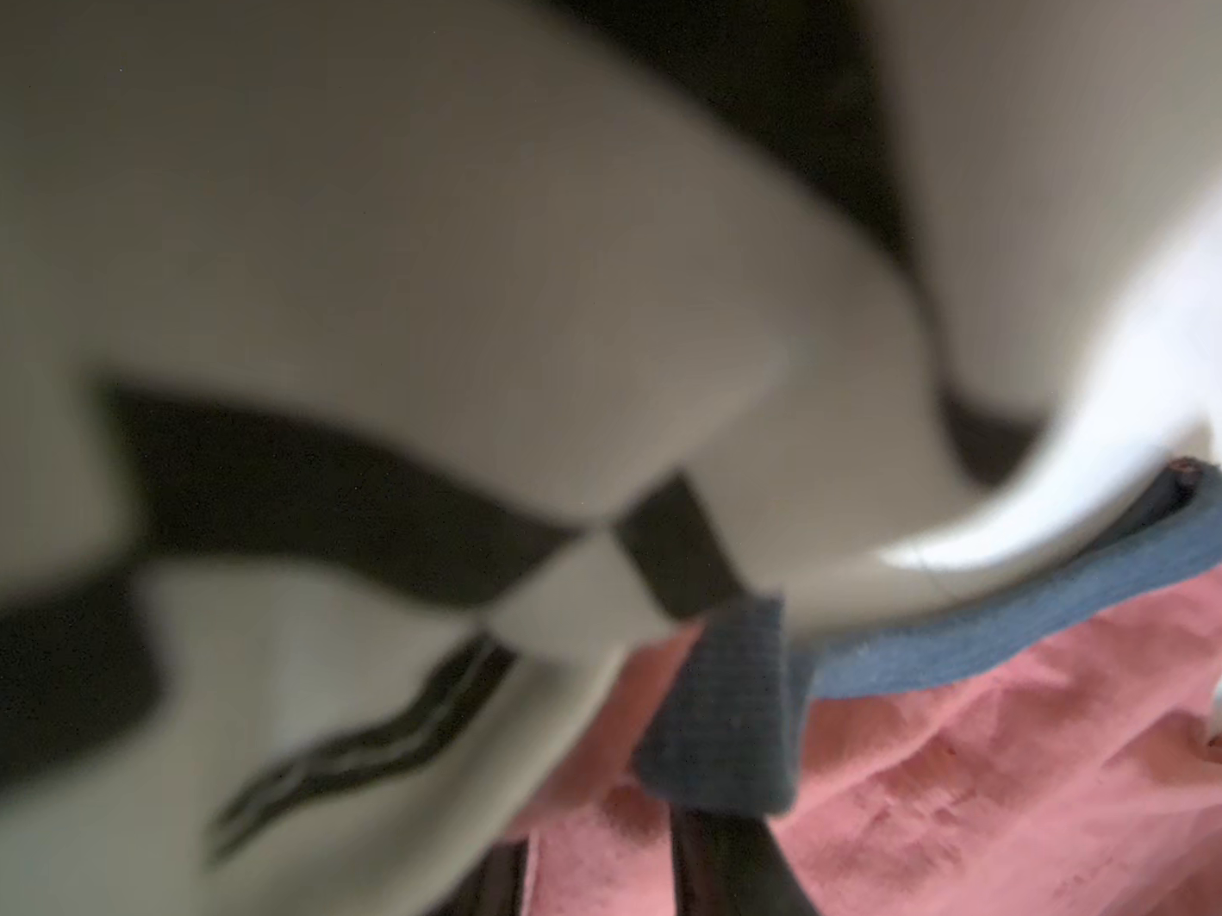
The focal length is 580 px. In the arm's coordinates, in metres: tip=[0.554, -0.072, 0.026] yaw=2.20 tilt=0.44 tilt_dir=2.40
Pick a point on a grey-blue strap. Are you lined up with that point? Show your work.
Grey-blue strap: pixel (726, 718)
Going straight down, the gripper lands at: (593, 736)
Gap right in the picture ≈ 0.008 m
Gap up in the picture ≈ 0.023 m
Picture right, in the arm's axes = (cos(yaw), sin(yaw)) = (cos(2.20), sin(2.20)) = (-0.589, 0.808)
Picture up, in the arm's axes = (-sin(yaw), cos(yaw)) = (-0.808, -0.589)
Move = gap right × picture right + gap up × picture up = 0.008 × (-0.589, 0.808) + 0.023 × (-0.808, -0.589) = (-0.023, -0.007) m
New position = tip + move = (0.554, -0.072) + (-0.023, -0.007) = (0.531, -0.079) m
Distance to move = √((-0.023)² + (-0.007)²) = 0.024 m
Lined up (within 0.02 m)? 0.024 ≥ 0.02, so no
